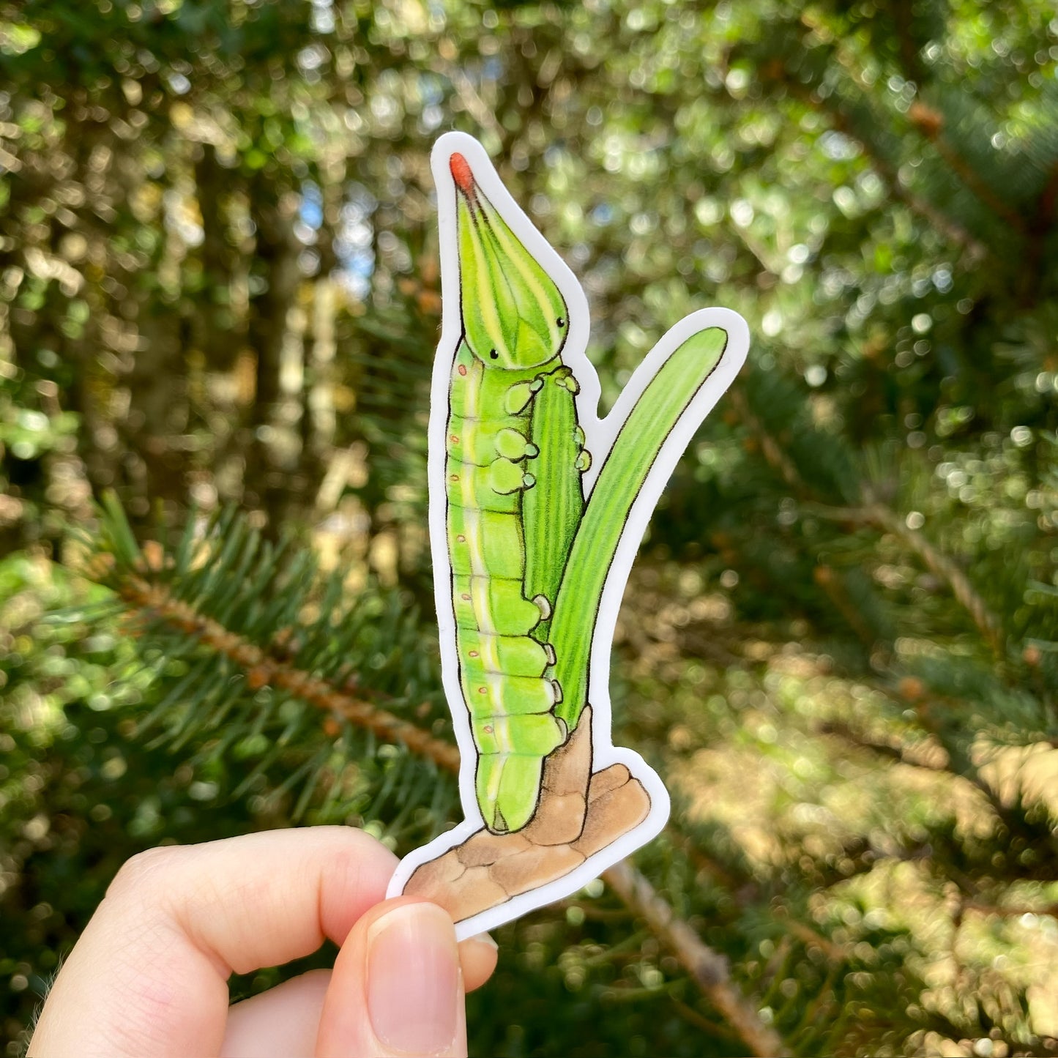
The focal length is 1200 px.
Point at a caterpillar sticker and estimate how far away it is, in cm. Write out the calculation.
Pixel: (542, 551)
Edge pixels: (478, 145), (529, 907)
Apparent span = √((529 − 478)² + (907 − 145)²) = 764 px
True span ≈ 10.2 cm
Distance from the camera = focal length × true span / apparent span = 1200 × 10.2 / 764 = 16.0 cm
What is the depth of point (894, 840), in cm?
20.9
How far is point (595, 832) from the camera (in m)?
0.16
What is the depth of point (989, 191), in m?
0.21
